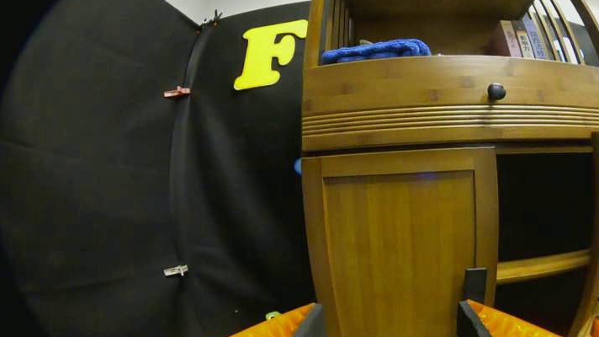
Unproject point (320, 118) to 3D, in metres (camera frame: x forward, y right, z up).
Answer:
(0.394, 0.028, 0.084)

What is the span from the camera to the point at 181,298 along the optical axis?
33.61 inches

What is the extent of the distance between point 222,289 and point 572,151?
1.127 meters

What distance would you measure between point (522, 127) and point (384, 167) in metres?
0.209

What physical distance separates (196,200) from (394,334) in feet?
2.708

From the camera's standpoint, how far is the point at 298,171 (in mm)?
851

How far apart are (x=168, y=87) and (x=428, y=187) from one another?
39.77 inches

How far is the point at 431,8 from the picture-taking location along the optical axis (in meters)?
0.634

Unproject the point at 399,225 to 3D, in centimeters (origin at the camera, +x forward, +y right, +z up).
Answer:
(34.5, 13.5, -9.0)

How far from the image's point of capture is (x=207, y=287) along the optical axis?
3.017ft

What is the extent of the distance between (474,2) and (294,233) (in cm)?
101.0

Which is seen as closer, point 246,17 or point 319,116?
point 319,116

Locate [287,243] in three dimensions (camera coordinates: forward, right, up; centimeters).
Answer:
(86.3, -5.1, -27.7)

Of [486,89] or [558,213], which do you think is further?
[558,213]

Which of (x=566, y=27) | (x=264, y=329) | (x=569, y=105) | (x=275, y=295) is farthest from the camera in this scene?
(x=275, y=295)

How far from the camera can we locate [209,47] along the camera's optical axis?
3.361ft

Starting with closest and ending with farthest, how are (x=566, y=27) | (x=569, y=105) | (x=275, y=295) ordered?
(x=569, y=105), (x=566, y=27), (x=275, y=295)

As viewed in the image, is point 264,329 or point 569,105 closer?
point 264,329

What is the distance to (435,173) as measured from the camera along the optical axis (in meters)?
0.326

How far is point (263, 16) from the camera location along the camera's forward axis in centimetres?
98.4

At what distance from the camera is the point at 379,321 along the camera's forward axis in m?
0.353

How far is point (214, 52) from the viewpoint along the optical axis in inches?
39.91

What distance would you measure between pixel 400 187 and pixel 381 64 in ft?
0.694
